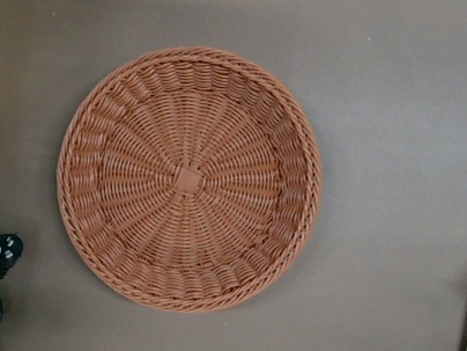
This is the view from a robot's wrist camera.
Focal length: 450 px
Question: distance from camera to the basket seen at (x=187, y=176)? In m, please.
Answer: About 0.54m from the camera.

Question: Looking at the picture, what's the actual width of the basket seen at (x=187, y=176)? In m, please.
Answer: Roughly 0.29m.

